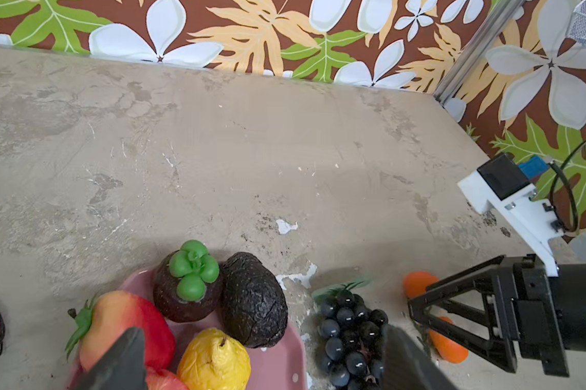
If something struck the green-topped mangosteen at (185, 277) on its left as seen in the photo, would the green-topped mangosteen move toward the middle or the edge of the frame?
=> the middle
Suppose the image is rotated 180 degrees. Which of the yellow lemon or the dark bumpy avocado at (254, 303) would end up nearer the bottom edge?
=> the dark bumpy avocado
